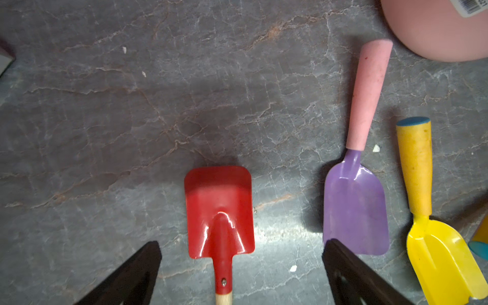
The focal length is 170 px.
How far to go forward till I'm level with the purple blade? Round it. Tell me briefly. 8 cm or so.
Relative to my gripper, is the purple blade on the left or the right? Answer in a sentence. Pretty sure it's right.
